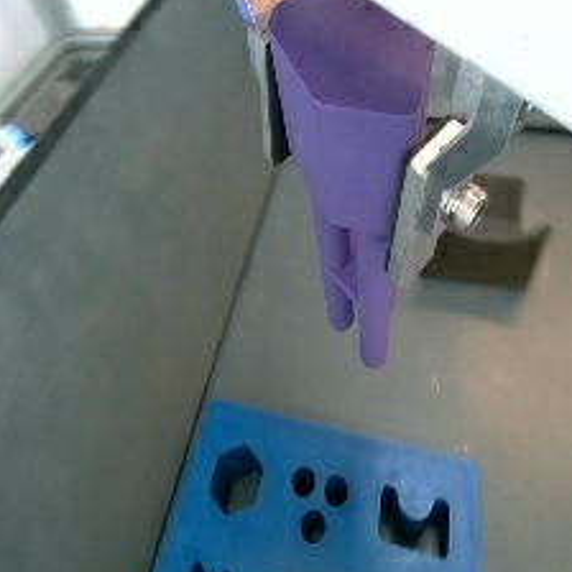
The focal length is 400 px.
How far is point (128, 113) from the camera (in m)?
0.425
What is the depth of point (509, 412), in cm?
38.1
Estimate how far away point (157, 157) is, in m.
0.436
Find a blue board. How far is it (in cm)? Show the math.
Pixel: (266, 501)
Edges: (177, 501), (478, 501)
Apparent size = 478 - 177 = 301 px
Physical size ≈ 23.4 cm
Depth = focal length × physical size / apparent size = 400 × 23.4 / 301 = 31.1 cm
